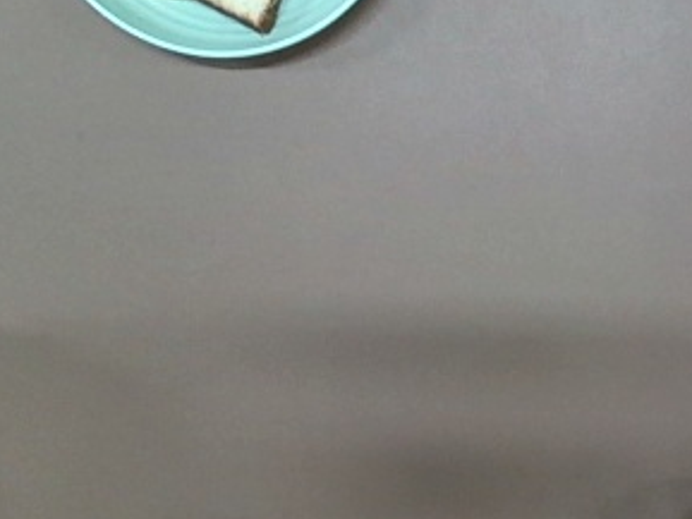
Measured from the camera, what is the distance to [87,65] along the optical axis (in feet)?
1.806

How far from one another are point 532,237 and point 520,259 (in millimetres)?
14

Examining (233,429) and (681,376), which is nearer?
(681,376)

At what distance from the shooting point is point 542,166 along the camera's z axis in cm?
50.6

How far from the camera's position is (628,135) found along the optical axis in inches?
19.45

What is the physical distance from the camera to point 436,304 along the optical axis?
1.729 feet

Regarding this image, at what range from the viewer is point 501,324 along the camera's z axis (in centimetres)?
52.1

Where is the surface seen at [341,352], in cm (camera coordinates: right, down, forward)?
(-0.2, 5.4, 54.2)

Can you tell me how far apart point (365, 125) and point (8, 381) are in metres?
0.260

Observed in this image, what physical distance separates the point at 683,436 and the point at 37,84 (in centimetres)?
41.4

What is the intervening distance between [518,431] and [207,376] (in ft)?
0.602

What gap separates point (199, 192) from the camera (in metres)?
0.547

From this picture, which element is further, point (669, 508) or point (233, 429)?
point (233, 429)

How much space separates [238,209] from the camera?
1.782ft

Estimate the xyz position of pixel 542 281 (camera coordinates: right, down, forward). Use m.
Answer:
(0.110, 0.012, 0.513)

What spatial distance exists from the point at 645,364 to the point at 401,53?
0.723 feet

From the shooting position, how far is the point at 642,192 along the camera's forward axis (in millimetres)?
496

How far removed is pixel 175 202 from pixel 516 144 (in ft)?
0.636

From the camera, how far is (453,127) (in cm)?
51.3

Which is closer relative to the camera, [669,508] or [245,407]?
[669,508]

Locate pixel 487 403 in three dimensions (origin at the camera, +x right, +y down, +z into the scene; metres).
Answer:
(0.081, 0.083, 0.528)
